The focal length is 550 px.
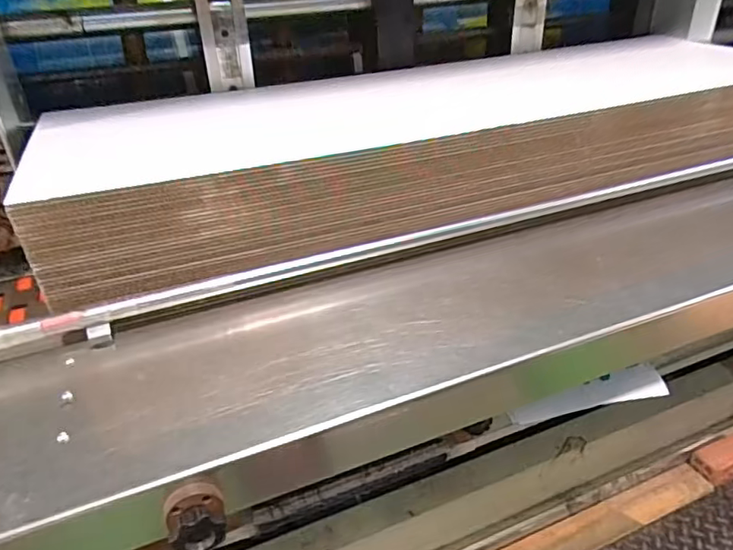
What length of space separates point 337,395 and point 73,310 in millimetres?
428

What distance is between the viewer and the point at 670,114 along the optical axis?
3.719ft

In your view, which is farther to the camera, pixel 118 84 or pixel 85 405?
pixel 118 84

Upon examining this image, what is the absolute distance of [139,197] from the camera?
79.5 centimetres

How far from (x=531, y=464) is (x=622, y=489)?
0.946ft

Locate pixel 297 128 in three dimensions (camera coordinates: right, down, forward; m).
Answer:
(-0.143, -0.306, 1.138)

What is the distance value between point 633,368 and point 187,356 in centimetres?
75.9

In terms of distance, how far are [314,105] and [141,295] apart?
60.6 centimetres

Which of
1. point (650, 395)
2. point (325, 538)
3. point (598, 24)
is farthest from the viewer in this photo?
point (598, 24)

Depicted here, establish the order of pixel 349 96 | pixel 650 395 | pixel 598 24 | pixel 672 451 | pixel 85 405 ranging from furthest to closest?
pixel 598 24, pixel 672 451, pixel 349 96, pixel 650 395, pixel 85 405

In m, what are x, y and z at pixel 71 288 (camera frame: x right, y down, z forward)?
(-0.433, 0.020, 0.808)

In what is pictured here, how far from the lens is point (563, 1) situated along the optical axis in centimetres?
195.8

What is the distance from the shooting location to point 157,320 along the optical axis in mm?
866

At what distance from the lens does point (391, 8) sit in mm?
1354

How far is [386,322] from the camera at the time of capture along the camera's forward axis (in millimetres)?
840

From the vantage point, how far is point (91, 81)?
1.608 meters

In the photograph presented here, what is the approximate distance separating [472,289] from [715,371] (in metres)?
0.989

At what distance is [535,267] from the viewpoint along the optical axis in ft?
3.161

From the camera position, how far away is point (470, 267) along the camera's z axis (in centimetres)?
97.4

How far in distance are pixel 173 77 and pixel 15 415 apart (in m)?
1.296

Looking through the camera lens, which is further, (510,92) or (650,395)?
(510,92)

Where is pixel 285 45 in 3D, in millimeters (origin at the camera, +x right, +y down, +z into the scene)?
(-244, -694, 1660)

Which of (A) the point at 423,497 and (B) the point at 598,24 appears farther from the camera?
(B) the point at 598,24
